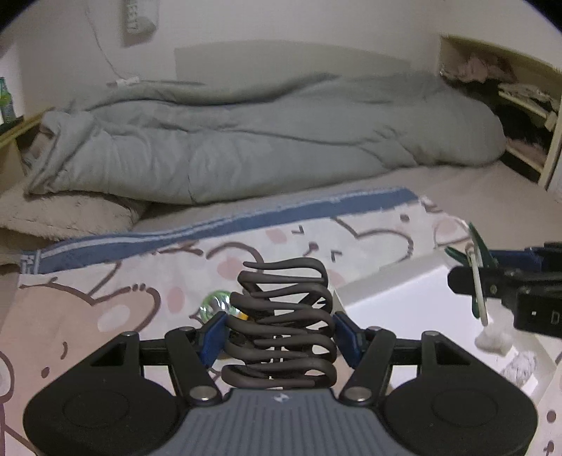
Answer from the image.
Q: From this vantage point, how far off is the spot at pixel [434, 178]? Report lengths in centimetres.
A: 73.3 cm.
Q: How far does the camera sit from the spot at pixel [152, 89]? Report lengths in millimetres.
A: 609 mm.
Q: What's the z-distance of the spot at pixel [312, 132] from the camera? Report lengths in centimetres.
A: 64.8 cm.
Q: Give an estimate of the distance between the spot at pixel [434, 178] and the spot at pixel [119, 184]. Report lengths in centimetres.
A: 90.0 cm.
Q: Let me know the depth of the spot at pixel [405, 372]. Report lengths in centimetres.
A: 28.9 cm.
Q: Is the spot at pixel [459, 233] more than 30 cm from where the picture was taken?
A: Yes.
